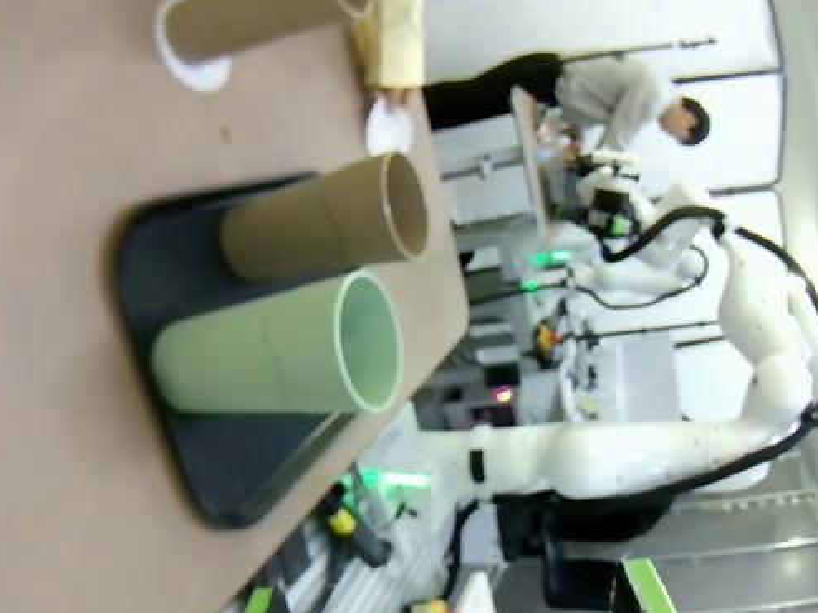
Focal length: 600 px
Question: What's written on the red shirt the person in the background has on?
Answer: The person's top isn't red; it's a light grey or whitish colour, and no writing can be made out on it.

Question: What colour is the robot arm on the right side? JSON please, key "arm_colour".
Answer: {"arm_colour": "white"}

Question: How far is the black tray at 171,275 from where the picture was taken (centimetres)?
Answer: 42.6 cm.

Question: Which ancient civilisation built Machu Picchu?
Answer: Machu Picchu was built by the Inca in the 15th century, so it's not actually ancient.

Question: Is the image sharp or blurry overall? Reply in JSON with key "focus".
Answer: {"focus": "blurry"}

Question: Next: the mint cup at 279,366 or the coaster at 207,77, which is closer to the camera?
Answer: The mint cup.

